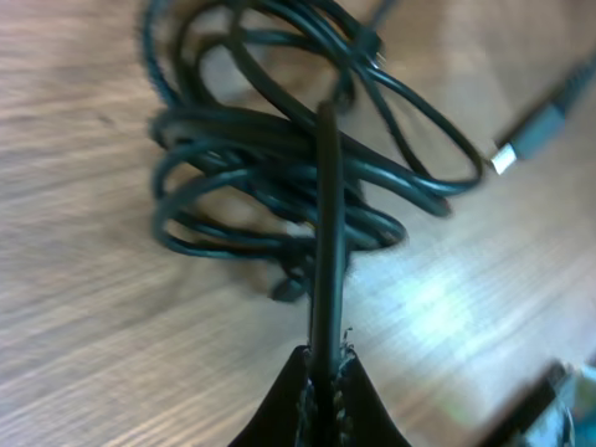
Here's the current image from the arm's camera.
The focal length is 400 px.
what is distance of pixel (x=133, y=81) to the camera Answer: ~0.159 m
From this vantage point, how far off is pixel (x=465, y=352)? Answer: ~0.330 m
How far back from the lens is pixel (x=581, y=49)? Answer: ~0.340 m
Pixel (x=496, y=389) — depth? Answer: ~0.375 m
